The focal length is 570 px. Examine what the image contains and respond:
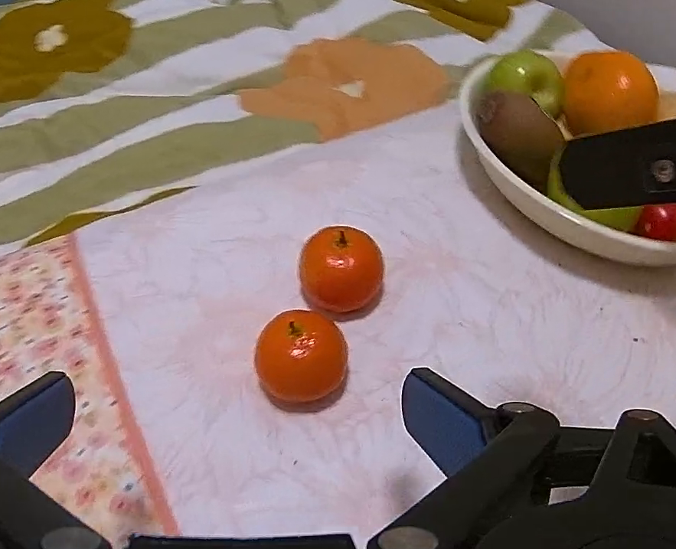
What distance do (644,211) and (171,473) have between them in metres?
0.263

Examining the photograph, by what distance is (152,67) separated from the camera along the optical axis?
72.1 centimetres

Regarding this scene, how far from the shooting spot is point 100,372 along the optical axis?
0.234 meters

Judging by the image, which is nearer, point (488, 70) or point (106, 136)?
point (488, 70)

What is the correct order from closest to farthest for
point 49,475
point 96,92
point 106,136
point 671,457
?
point 671,457, point 49,475, point 106,136, point 96,92

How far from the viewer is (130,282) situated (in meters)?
0.269

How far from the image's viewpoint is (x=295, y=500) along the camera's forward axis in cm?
20.3

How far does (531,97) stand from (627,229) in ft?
0.284

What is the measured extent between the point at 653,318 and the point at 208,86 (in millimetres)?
630

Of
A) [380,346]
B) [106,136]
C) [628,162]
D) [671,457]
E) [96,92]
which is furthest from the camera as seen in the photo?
[96,92]

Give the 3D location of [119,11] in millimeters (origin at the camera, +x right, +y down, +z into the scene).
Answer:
(-322, -403, 759)

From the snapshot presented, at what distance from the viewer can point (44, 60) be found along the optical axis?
730mm

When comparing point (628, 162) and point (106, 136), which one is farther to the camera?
point (106, 136)

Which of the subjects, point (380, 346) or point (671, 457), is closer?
point (671, 457)

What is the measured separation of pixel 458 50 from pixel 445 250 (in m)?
0.602

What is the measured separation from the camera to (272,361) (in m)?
0.216

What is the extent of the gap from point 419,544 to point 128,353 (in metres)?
0.205

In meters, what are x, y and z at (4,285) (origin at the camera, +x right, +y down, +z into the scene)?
(-0.174, 0.007, 0.263)

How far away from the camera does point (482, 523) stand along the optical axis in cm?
7.3

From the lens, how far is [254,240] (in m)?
0.291

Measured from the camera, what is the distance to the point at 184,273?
0.898 ft

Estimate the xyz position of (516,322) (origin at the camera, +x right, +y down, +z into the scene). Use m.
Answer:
(0.085, 0.023, 0.260)

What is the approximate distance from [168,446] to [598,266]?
230 millimetres
